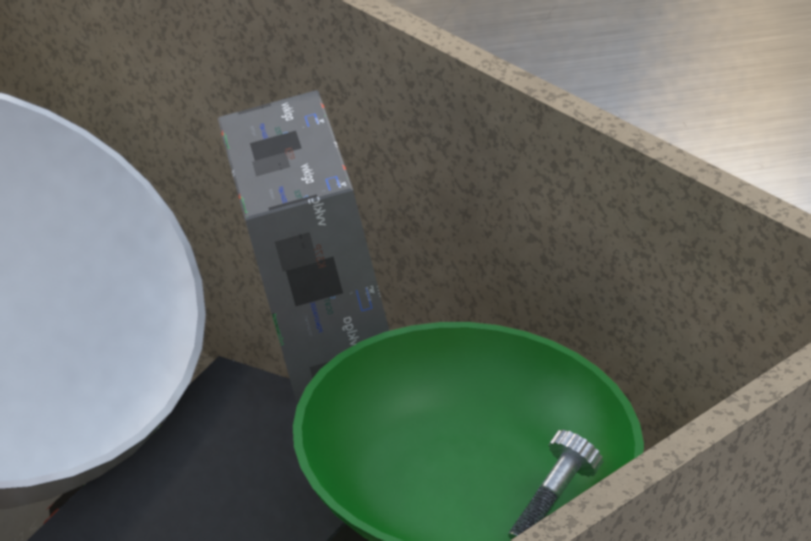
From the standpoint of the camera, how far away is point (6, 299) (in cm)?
112.0

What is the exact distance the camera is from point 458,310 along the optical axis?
3.736 feet

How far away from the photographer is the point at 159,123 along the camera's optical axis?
4.061 feet

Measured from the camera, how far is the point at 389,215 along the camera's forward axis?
3.760 feet

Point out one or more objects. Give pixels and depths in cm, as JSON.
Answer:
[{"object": "bolt", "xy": [559, 477], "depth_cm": 97.7}, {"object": "bowl", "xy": [453, 429], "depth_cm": 102.1}]

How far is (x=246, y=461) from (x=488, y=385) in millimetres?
92

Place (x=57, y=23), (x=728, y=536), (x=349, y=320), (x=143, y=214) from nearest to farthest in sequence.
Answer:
1. (x=728, y=536)
2. (x=349, y=320)
3. (x=143, y=214)
4. (x=57, y=23)

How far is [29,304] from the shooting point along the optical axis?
1120 mm

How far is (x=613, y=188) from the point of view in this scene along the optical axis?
1043 millimetres

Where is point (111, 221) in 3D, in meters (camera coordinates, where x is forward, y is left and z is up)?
(1.120, 0.116, 0.019)

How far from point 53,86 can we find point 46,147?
0.17 metres

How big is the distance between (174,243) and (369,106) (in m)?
0.10

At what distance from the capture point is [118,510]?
101.4 cm

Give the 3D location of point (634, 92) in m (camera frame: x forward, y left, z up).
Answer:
(1.488, -0.120, 0.093)

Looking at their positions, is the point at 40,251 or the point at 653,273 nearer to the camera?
the point at 653,273

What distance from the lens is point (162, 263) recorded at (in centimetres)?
110.4

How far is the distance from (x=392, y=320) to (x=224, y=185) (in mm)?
104

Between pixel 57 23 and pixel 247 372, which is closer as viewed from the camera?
pixel 247 372
